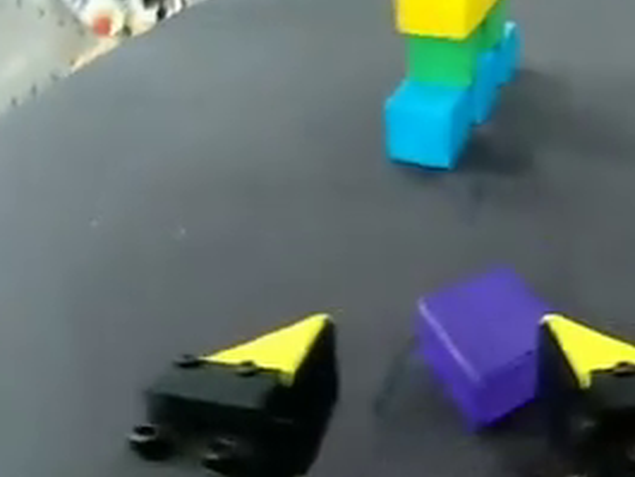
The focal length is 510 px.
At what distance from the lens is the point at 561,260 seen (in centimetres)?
17.1

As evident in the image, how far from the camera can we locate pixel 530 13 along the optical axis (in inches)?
13.82

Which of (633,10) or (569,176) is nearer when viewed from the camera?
(569,176)

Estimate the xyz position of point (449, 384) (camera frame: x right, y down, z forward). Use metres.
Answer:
(0.035, 0.043, 0.137)

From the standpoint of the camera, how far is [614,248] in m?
0.169

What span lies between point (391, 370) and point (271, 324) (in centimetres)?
4.6

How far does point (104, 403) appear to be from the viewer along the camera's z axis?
0.162 m

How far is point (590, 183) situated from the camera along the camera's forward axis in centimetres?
19.7

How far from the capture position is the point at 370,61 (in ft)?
1.057

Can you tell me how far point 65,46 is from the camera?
2.066 ft

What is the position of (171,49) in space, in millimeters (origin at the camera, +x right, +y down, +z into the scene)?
(-134, -155, 408)

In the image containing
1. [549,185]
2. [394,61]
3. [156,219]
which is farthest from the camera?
[394,61]

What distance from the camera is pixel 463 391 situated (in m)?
0.127

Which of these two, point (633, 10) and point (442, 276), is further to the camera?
point (633, 10)

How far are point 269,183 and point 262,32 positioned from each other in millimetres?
215

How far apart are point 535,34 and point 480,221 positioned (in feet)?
0.687

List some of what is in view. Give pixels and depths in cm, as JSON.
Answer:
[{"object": "purple cube", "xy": [482, 341], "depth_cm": 12.3}]

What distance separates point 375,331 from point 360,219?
0.057 metres
